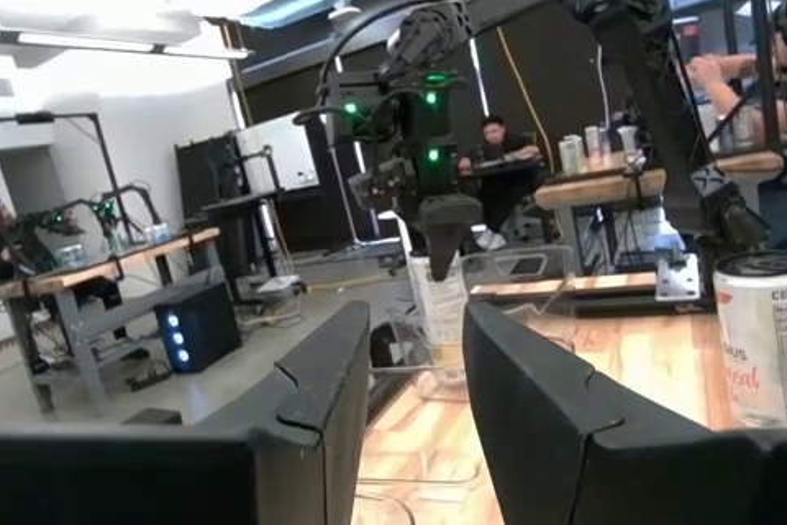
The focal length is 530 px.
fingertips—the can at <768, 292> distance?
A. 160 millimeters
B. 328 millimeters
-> B.
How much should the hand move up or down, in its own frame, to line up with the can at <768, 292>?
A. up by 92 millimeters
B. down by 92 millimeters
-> B.
